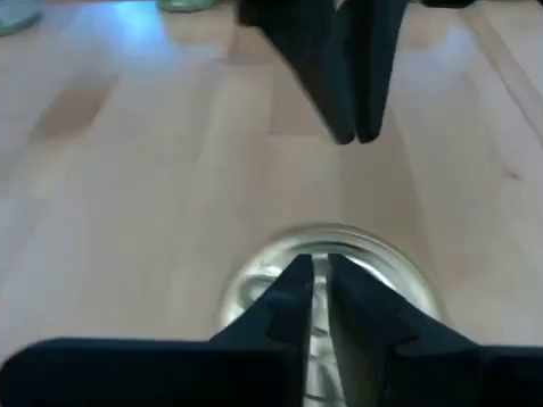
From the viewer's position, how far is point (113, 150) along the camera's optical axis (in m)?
0.266

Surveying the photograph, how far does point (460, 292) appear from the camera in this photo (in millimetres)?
179

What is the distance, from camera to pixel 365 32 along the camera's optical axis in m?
0.139

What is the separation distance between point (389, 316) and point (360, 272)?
2.3cm

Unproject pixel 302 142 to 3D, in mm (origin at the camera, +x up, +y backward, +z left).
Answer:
(43, -258, -22)

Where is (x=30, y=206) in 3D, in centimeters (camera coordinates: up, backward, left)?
(-0.2, -23.7, 15.2)

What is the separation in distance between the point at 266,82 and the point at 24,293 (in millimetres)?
225

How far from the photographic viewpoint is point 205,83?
0.314 meters

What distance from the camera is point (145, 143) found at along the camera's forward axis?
268 mm

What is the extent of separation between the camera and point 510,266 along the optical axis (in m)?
0.186

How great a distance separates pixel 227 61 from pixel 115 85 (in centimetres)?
9.9

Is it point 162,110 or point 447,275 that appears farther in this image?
point 162,110

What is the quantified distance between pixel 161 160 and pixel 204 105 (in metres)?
0.066

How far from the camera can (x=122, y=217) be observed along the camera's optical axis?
0.225 metres

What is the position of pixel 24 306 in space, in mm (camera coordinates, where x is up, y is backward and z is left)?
(-53, -192, 127)

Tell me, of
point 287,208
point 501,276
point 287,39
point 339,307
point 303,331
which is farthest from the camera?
point 287,208

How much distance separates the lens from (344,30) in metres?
0.142

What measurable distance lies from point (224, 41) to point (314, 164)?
0.188 metres

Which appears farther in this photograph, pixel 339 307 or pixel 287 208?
pixel 287 208

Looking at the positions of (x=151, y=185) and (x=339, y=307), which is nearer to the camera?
(x=339, y=307)

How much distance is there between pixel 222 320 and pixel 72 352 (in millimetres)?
149

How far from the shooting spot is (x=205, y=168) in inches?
9.75

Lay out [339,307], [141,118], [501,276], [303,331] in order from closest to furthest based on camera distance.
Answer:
[303,331] → [339,307] → [501,276] → [141,118]
